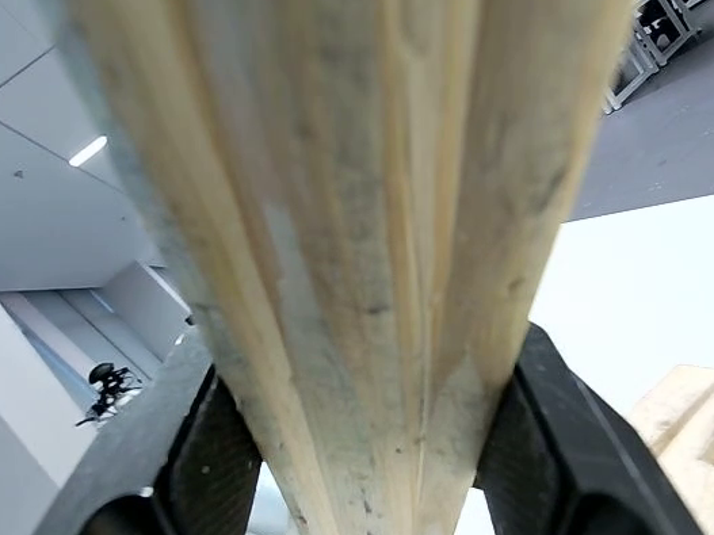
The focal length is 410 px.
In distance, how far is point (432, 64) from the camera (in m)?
0.040

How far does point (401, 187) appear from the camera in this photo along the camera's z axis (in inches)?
1.81

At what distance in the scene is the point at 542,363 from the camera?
0.207ft

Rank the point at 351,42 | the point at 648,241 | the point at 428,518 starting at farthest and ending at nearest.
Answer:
the point at 648,241, the point at 428,518, the point at 351,42

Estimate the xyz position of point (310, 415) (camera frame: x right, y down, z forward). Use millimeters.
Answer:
(-7, 23, 65)

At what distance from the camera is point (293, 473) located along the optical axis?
77 mm

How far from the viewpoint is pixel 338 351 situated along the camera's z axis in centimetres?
5.7

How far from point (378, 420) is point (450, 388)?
0.042 feet

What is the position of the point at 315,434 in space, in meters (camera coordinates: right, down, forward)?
(-0.007, 0.028, 0.068)

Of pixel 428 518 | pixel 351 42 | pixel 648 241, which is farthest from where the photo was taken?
pixel 648 241

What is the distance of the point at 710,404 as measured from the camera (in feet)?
0.825

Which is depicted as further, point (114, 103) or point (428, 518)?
point (428, 518)

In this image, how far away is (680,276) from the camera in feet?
1.320

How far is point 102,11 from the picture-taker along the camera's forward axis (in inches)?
1.47

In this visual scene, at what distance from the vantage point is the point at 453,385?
0.061 metres

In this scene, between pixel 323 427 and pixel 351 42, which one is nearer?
pixel 351 42

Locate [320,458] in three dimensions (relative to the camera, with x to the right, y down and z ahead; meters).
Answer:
(-0.006, 0.034, 0.072)

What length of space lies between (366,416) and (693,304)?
427 millimetres

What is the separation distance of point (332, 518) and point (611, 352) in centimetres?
39.6

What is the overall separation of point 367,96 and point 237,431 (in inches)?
2.17

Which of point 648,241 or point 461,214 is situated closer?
point 461,214

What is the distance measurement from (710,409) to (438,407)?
0.288 metres
